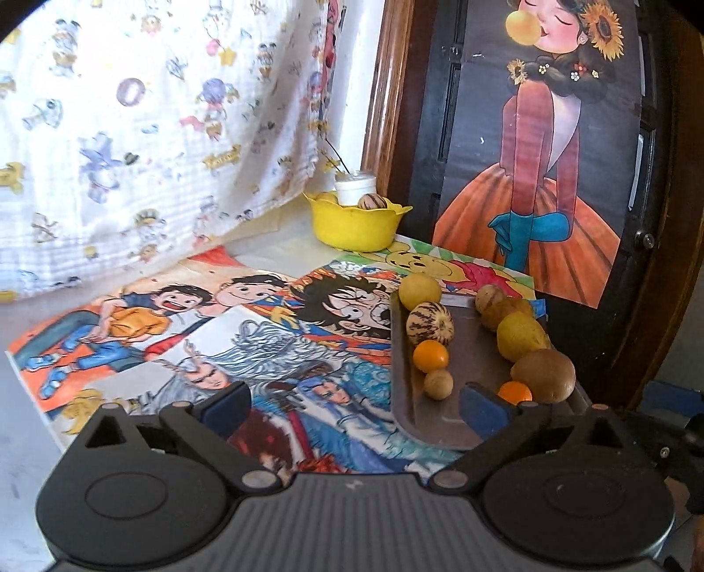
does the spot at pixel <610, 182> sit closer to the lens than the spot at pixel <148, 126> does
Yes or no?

No.

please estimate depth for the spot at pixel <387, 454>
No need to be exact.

209 mm.

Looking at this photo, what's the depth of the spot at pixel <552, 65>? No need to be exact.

625 mm.

